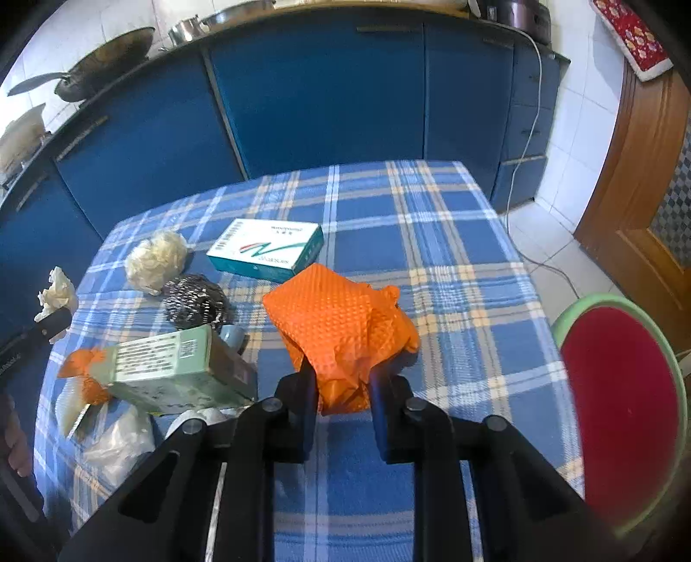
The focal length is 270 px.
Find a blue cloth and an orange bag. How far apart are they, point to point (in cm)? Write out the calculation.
Blue cloth: pixel (418, 227), depth ≈ 21.3 cm
Orange bag: pixel (349, 327), depth ≈ 10.7 cm
Difference in the image plane ≈ 9.0 cm
Depth difference = 21.3 − 10.7 = 10.6 cm
Total distance = √(difference in the image plane² + depth difference²) = √(9.0² + 10.6²) = 13.9 cm
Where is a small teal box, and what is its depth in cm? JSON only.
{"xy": [258, 248], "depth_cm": 19.4}
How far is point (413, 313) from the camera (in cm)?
16.6
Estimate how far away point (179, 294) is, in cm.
15.4
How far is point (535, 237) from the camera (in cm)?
90.9
